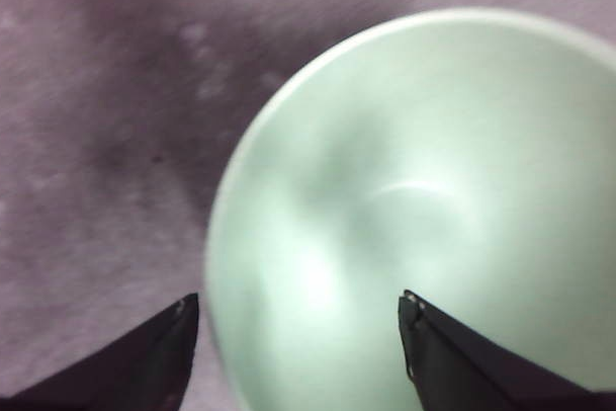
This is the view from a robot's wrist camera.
How should the TCP move vertically in its camera image, up or down, to point straight at the green bowl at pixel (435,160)?
Answer:
Move up in the image.
Please report the distance between the lens and the green bowl.
Answer:
The camera is 216 millimetres from the green bowl.
Is the green bowl left or right of the gripper, and by how much?
Answer:
Approximately 64 millimetres right.
